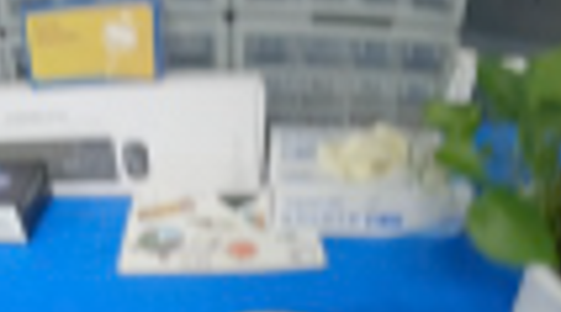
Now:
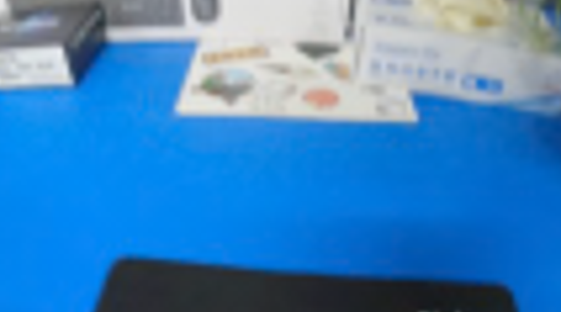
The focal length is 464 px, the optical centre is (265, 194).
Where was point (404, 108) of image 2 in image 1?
[314, 254]
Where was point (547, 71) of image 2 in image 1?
[442, 200]
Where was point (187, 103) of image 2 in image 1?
[127, 260]
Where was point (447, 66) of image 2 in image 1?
[351, 209]
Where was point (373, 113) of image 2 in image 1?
[287, 261]
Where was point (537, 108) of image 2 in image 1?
[435, 234]
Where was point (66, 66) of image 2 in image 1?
[18, 224]
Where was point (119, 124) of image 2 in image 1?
[69, 280]
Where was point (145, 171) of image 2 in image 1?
out of view
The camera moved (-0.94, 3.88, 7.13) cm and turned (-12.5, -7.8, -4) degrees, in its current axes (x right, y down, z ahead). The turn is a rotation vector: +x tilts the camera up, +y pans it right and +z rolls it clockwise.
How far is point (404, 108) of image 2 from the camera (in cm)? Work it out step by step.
Same point in image 1: (314, 254)
Lens distortion: too large to triangulate
Depth ≈ 40.0 cm
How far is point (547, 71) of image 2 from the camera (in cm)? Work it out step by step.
Same point in image 1: (442, 200)
Lens distortion: too large to triangulate
Depth ≈ 37.1 cm
